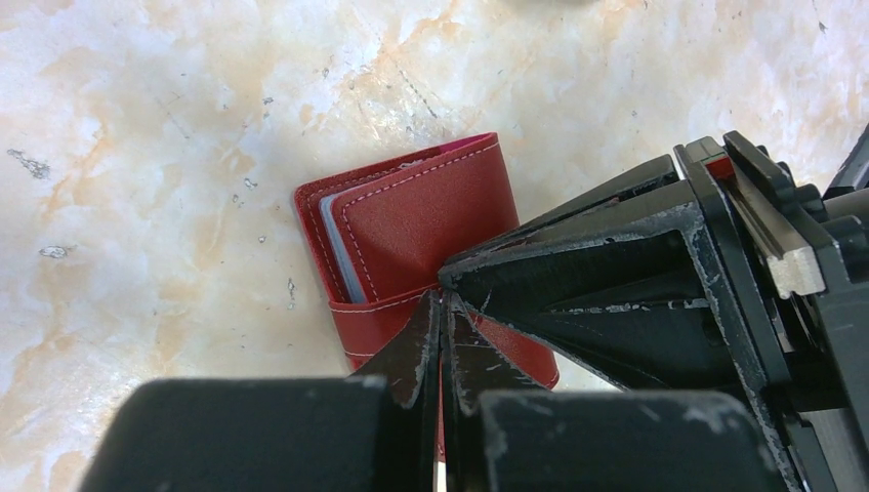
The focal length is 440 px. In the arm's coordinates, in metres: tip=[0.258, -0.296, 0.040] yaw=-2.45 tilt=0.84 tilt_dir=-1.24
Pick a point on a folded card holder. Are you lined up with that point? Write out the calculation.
Folded card holder: pixel (411, 219)
Where the gripper would land if it went straight down: (413, 287)
Offset right in the picture ≈ -0.008 m
Offset up in the picture ≈ 0.028 m
Picture right, in the arm's axes = (cos(yaw), sin(yaw)) = (cos(-2.45), sin(-2.45)) = (-0.770, -0.638)
Picture up, in the arm's axes = (-sin(yaw), cos(yaw)) = (0.638, -0.770)
Move = offset right * picture right + offset up * picture up = -0.008 * (-0.770, -0.638) + 0.028 * (0.638, -0.770) = (0.024, -0.016) m
New position = tip + move = (0.258, -0.296) + (0.024, -0.016) = (0.282, -0.312) m
Length of the move = sqrt(0.024^2 + (-0.016)^2) = 0.029 m
Lined up (within 0.02 m)? 0.029 >= 0.02, so no
